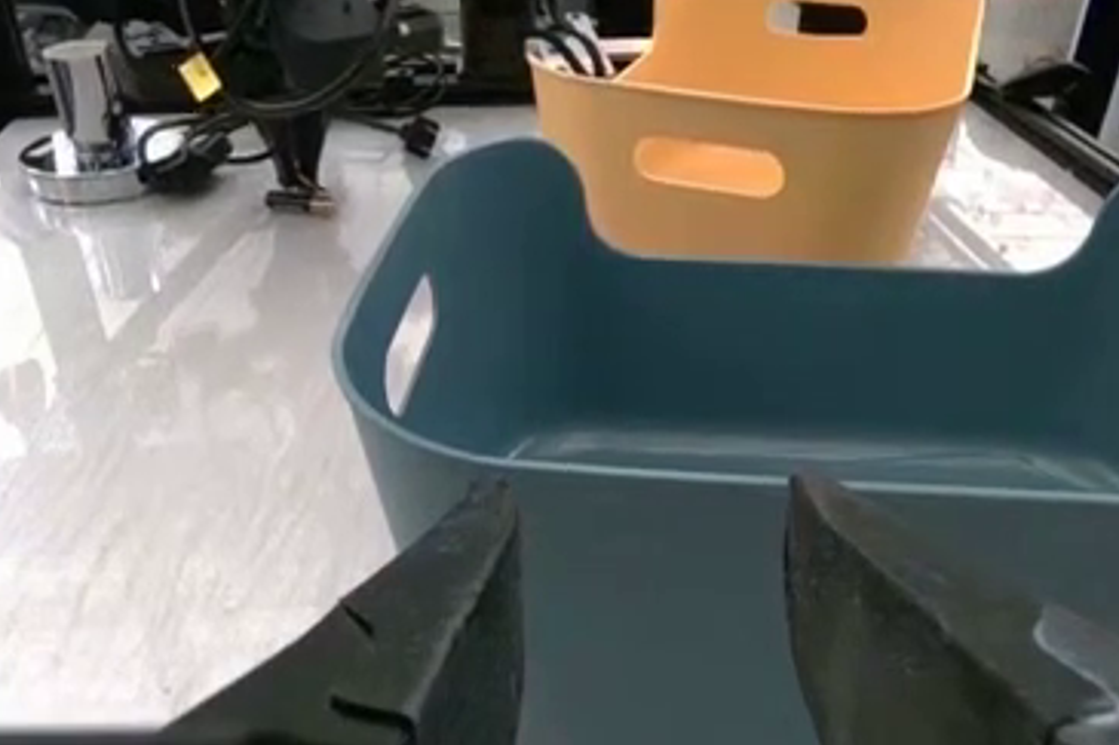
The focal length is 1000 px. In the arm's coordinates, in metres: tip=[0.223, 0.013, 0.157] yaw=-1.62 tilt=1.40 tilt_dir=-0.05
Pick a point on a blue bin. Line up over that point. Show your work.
Blue bin: pixel (1080, 415)
Going straight down, the gripper lands: below the picture
Offset right in the picture ~ 0.173 m
Offset up in the picture ~ 0.217 m
Picture right, in the arm's axes = (cos(yaw), sin(yaw)) = (cos(-1.62), sin(-1.62)) = (-0.049, -0.999)
Picture up, in the arm's axes = (-sin(yaw), cos(yaw)) = (0.999, -0.049)
Move = offset right * picture right + offset up * picture up = 0.173 * (-0.049, -0.999) + 0.217 * (0.999, -0.049) = (0.208, -0.183) m
Target = tip + move = (0.223, 0.013) + (0.208, -0.183) = (0.431, -0.170) m
Distance to move = sqrt(0.208**2 + (-0.183)**2) = 0.277 m
Lined up before moving (within 0.02 m)? 0.277 >= 0.02, so no
